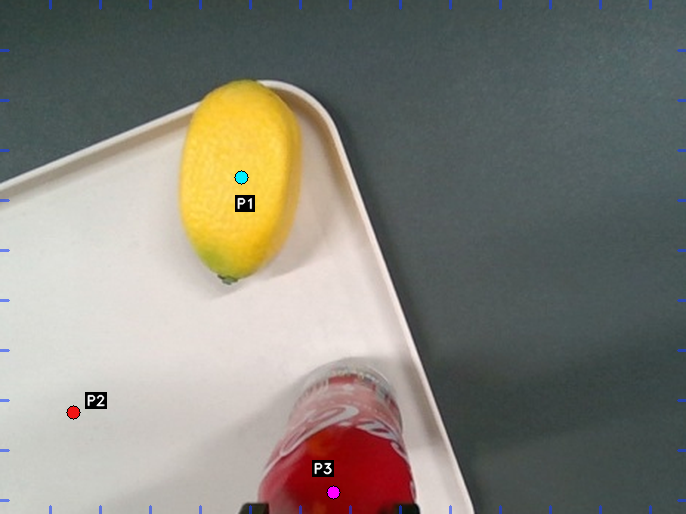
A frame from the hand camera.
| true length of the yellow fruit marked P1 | 7.9cm |
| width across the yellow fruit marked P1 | 4.8cm |
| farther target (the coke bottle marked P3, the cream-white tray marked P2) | the cream-white tray |
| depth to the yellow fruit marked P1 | 22.3cm |
